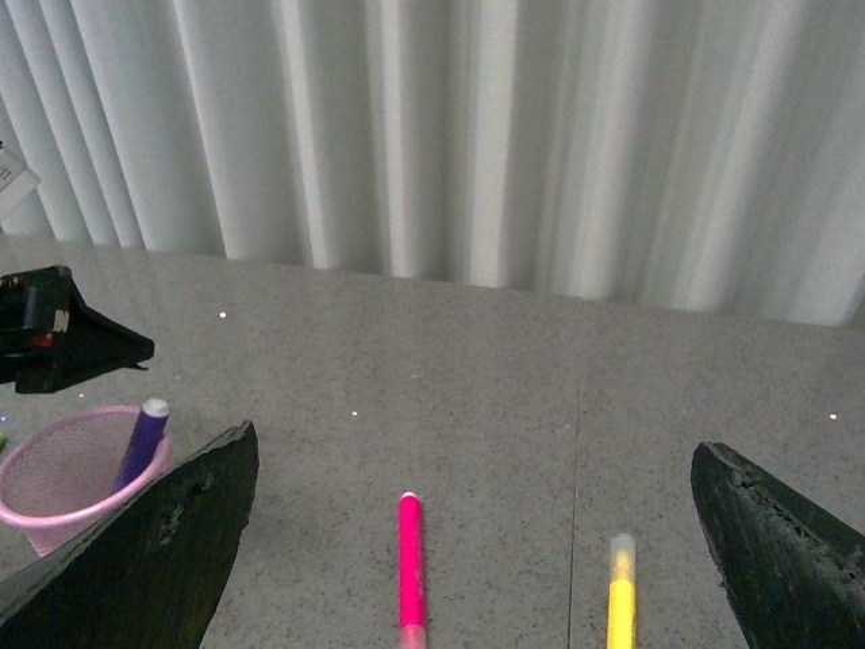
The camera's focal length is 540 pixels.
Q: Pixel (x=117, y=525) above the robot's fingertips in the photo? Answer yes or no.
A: no
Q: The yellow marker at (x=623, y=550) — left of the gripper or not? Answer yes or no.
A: no
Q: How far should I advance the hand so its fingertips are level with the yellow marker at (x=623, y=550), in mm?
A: 155 mm
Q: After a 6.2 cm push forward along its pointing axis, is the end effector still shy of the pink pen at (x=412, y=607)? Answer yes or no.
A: yes
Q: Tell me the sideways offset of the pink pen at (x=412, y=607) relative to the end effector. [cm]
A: 2.0 cm left
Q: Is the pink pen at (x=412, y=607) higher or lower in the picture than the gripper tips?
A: lower
